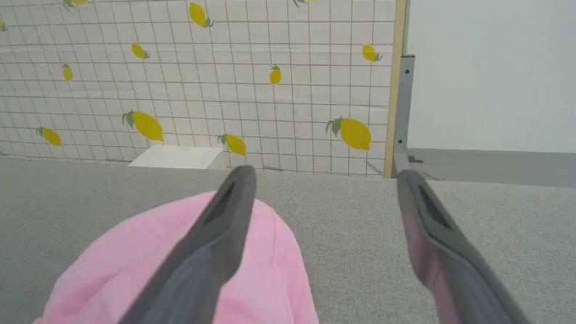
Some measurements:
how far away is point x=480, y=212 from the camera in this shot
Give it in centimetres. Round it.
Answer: 35 centimetres or so.
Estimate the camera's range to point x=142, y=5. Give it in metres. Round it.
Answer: Depth: 0.87 metres.
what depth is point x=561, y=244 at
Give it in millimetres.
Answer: Estimated at 306 millimetres.
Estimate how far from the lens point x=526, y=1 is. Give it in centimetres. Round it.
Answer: Roughly 83 centimetres.
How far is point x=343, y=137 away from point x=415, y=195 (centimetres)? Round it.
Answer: Just about 84 centimetres.
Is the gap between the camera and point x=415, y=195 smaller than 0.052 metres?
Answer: No
